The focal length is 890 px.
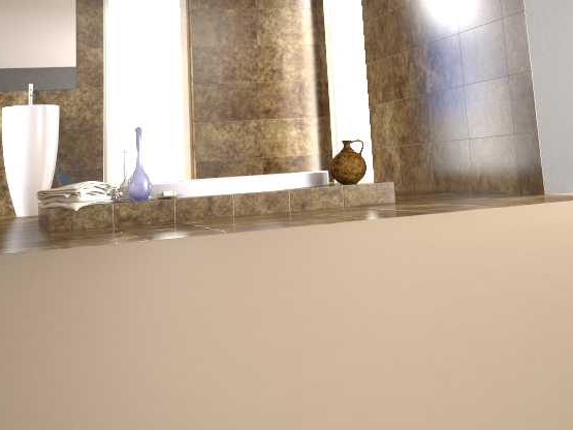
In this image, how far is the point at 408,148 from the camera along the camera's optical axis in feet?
22.8

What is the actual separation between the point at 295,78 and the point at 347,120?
0.94 metres

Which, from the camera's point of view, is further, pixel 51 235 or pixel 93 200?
pixel 93 200

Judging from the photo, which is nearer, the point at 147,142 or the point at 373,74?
the point at 373,74

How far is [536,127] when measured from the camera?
517 cm

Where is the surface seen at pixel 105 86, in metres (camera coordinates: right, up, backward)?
(-1.63, 1.14, -8.17)

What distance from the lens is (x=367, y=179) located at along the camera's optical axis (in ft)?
28.3

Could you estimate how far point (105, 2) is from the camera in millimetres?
8135

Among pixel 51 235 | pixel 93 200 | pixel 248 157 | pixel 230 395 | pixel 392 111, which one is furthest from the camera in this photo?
pixel 248 157

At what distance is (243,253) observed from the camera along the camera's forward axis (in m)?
2.93

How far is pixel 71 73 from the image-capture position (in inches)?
319

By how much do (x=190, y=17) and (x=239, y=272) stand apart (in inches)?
251

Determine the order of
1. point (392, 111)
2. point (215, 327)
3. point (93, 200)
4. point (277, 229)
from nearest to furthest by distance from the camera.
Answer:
point (215, 327)
point (277, 229)
point (93, 200)
point (392, 111)

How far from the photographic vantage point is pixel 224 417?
104 centimetres

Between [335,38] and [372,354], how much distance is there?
23.3ft

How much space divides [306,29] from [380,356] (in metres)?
7.71

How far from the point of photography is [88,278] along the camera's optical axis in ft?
8.38

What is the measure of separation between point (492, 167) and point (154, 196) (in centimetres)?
211

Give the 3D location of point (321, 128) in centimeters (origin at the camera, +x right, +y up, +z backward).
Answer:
(34, 82, -880)

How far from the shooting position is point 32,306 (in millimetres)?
2071

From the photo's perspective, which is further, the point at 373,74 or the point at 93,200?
the point at 373,74

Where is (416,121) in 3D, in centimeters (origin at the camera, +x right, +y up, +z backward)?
(98, 68, -674)

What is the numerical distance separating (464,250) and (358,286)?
25.3 inches
